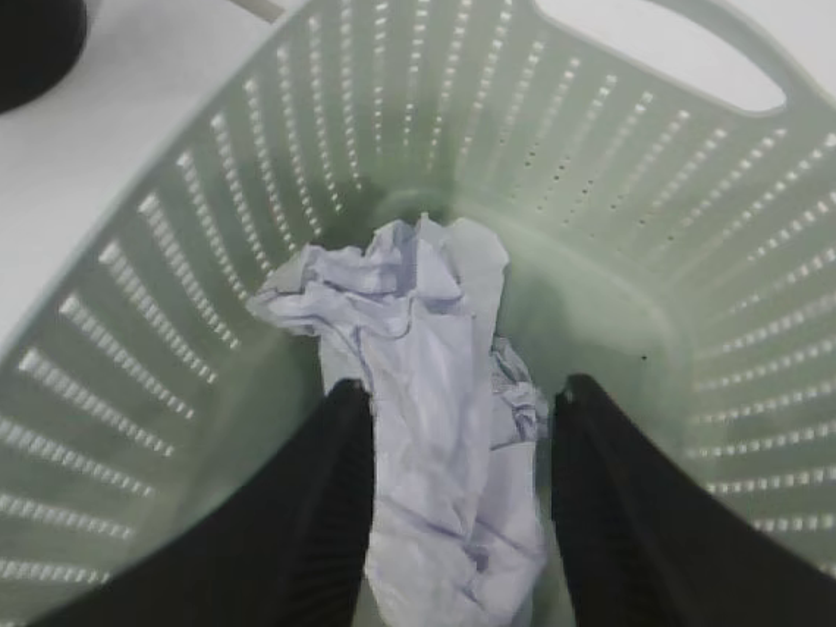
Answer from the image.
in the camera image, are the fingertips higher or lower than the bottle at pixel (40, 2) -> Lower.
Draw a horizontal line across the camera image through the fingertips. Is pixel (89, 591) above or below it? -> Below.
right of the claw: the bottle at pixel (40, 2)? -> No.
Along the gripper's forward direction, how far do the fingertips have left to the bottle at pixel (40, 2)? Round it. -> 5 in.
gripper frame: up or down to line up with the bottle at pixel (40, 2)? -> Up.
